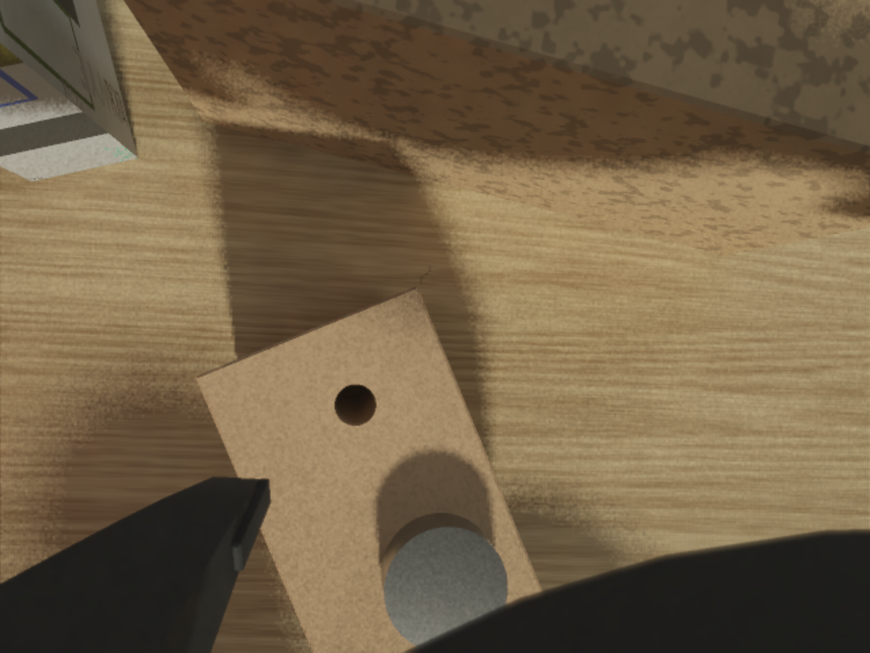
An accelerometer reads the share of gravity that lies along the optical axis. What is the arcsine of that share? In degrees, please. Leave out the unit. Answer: 83
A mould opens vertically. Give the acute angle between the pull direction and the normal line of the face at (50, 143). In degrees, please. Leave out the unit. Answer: 90
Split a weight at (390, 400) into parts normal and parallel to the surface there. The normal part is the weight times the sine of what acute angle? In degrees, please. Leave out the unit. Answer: 90
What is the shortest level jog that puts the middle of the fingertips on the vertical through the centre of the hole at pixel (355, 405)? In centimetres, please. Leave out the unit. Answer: 3.9
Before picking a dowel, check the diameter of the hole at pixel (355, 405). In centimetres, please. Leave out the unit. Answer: 0.8
